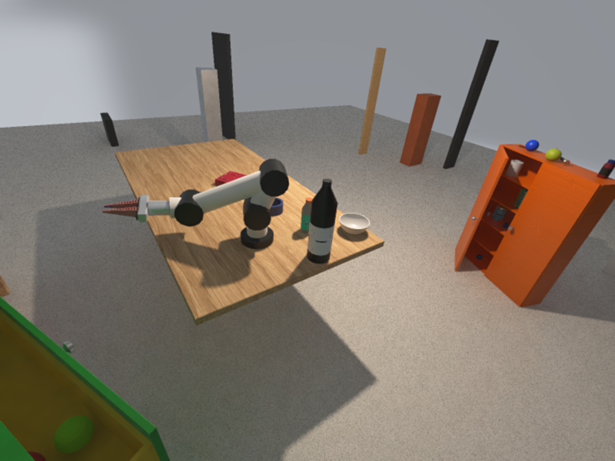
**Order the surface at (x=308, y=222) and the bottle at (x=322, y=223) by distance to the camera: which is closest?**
bottle at (x=322, y=223)

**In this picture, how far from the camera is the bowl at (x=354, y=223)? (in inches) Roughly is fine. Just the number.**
53

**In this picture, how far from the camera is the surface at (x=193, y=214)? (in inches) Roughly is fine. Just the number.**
42

